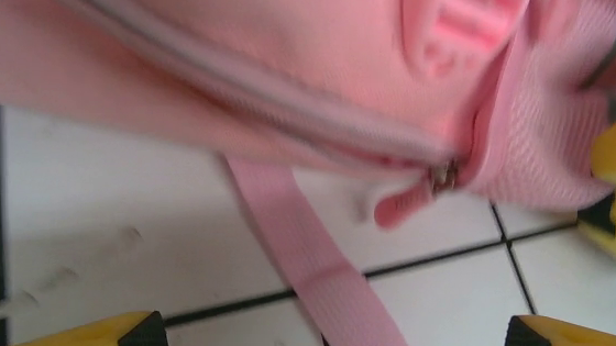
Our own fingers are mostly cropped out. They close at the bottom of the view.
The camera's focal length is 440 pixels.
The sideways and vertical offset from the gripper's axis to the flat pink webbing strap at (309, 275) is 0.4 inches left and 1.4 inches down.
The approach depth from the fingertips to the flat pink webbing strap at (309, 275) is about 2.5 inches.
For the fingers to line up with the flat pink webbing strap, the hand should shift 0.4 inches left.
